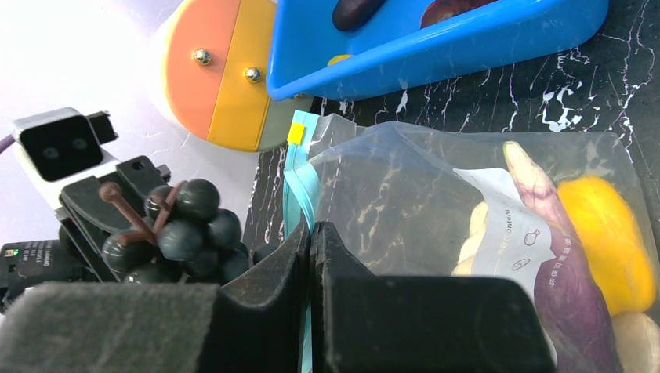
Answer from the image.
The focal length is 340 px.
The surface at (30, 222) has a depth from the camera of 57 centimetres.
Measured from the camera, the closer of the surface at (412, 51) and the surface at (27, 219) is the surface at (412, 51).
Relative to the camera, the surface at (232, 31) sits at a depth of 47 centimetres.
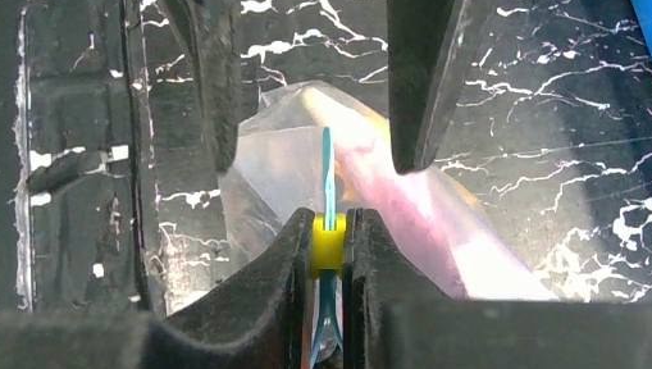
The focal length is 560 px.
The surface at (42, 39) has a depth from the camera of 37 centimetres.
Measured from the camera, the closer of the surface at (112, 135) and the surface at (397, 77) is the surface at (397, 77).
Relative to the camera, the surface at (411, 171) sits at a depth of 14 centimetres.
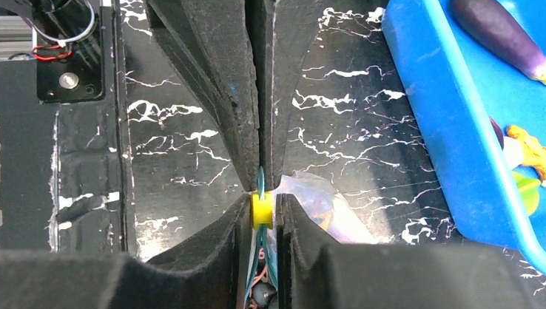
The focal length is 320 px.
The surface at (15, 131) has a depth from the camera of 36 centimetres.
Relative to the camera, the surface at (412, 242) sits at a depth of 38 centimetres.
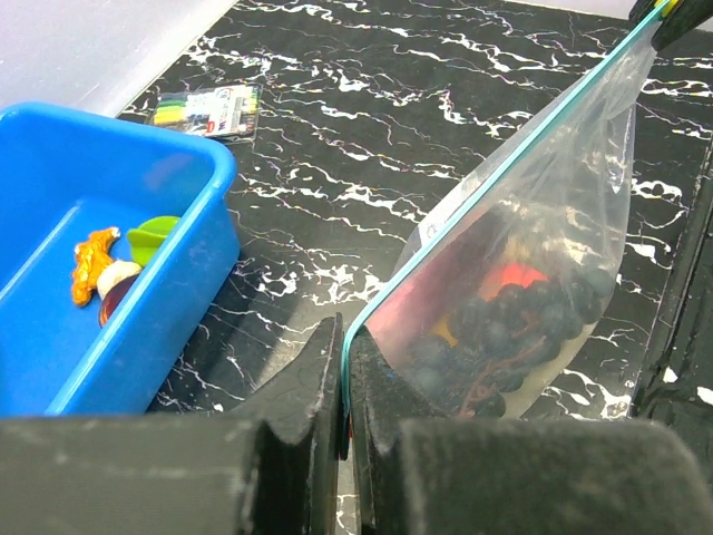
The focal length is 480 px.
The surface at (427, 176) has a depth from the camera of 53 centimetres.
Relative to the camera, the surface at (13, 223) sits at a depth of 52 centimetres.
